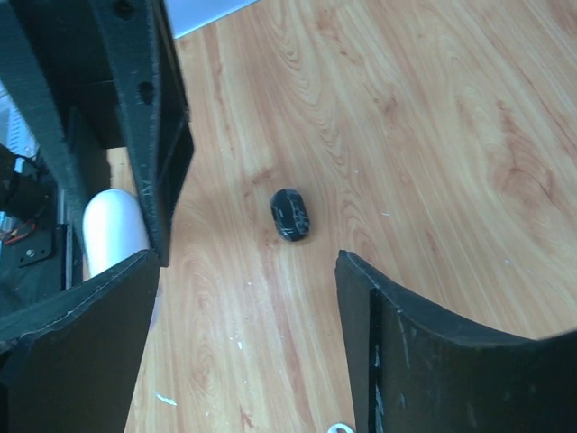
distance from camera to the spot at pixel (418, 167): 456 millimeters
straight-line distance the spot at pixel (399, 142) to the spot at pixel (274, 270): 213 millimeters
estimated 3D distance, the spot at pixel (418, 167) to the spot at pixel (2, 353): 448 millimeters
